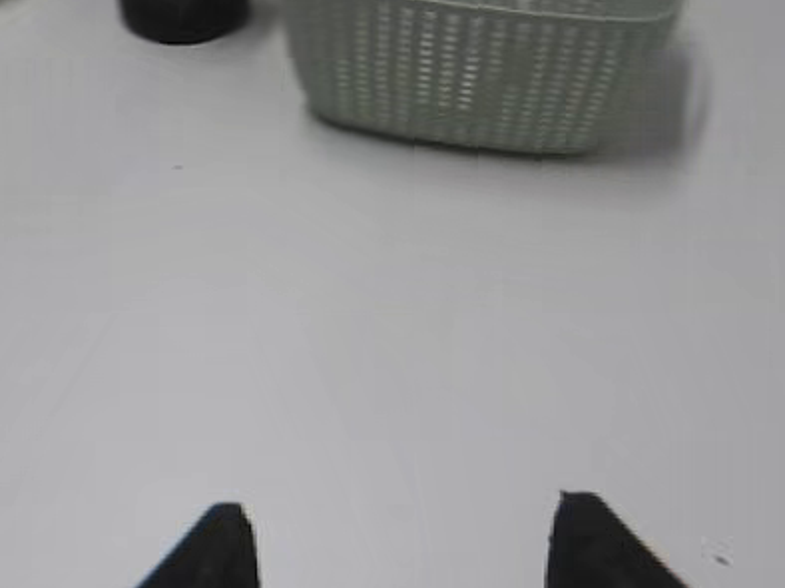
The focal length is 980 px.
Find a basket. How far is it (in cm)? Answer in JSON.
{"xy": [515, 40], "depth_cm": 46.0}
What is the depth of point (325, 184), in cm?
50.5
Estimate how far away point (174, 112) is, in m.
0.536
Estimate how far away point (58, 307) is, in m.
0.444
